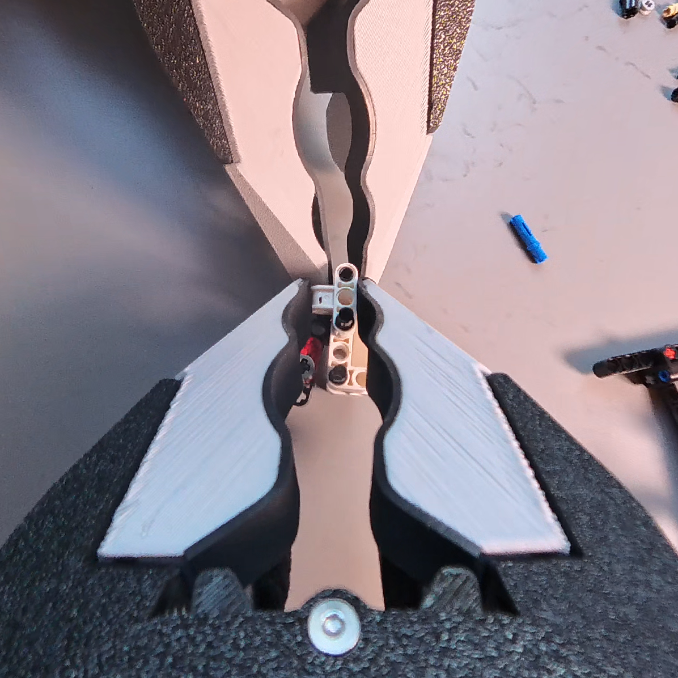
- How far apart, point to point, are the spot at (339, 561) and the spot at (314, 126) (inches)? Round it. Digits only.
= 7
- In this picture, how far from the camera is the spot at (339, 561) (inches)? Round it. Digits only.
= 6
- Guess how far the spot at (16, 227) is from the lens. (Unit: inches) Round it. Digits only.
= 7
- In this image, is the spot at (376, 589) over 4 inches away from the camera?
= yes
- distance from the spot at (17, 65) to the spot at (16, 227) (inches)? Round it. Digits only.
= 3
